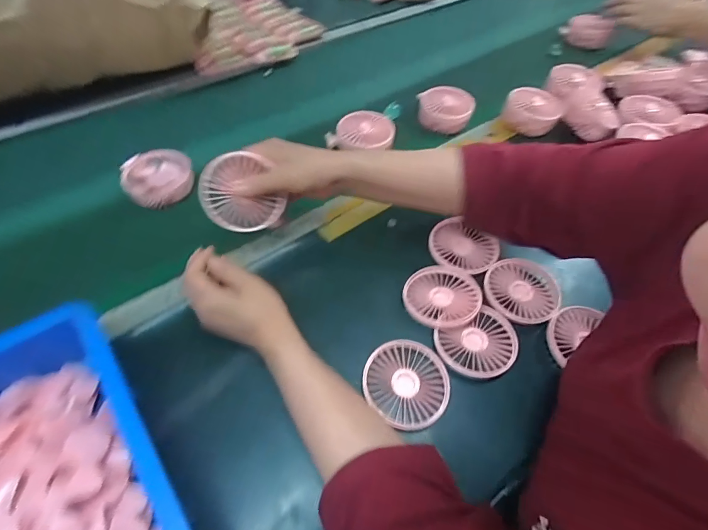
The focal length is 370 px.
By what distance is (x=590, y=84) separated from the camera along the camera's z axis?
63.5 cm

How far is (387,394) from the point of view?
389 millimetres

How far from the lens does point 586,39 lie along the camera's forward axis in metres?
0.81

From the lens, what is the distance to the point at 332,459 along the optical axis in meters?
0.32

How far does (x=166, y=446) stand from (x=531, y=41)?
3.460 ft

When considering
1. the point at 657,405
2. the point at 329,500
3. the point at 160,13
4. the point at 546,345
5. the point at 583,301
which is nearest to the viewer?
the point at 657,405

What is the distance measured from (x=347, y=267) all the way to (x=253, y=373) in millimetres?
171

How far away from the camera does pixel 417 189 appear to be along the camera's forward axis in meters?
0.42

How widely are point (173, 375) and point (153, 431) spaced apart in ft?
0.17

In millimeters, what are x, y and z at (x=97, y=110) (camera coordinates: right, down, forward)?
(-437, -263, 632)

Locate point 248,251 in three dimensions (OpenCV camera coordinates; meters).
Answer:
(-0.136, -0.017, 0.478)

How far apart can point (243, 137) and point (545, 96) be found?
529mm

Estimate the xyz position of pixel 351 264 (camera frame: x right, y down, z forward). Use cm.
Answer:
(-0.3, 0.0, 48.6)

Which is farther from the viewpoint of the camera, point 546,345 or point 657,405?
point 546,345

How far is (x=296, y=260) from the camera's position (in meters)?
0.48

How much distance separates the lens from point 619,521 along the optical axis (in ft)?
0.64

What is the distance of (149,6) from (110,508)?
711mm

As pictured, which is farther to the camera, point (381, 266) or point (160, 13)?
point (160, 13)

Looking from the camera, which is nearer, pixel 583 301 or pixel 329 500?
pixel 329 500

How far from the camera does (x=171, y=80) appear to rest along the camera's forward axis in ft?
2.30

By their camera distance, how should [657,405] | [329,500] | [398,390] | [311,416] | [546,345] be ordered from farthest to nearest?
[546,345] > [398,390] > [311,416] > [329,500] > [657,405]

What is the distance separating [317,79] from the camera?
790 mm

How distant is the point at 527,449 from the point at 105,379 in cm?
39.9
